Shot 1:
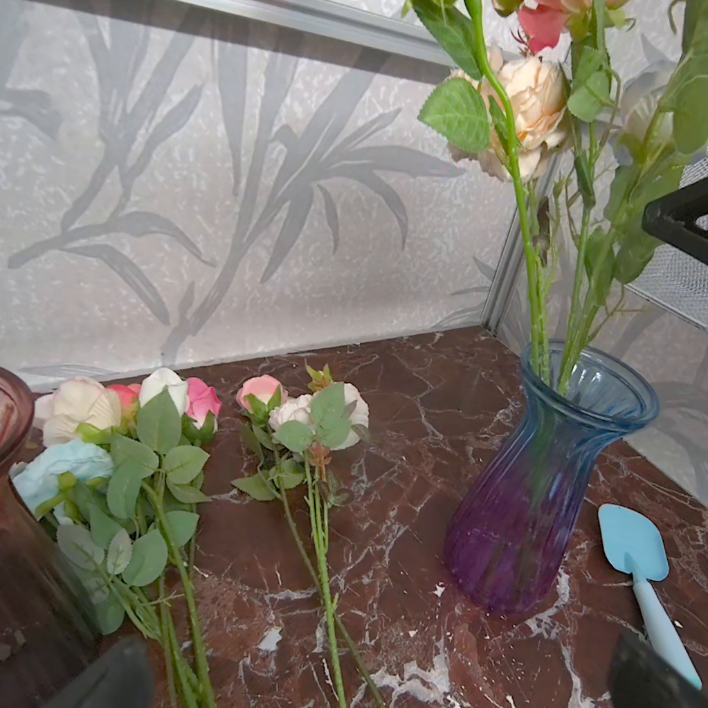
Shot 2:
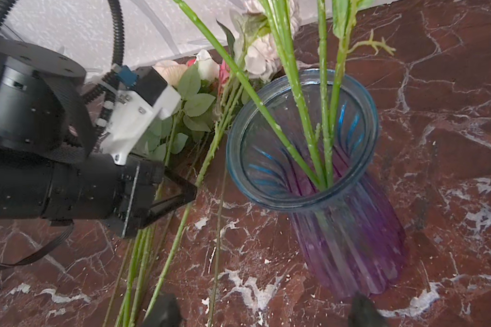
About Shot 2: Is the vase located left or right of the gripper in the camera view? Right.
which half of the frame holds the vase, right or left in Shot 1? Right.
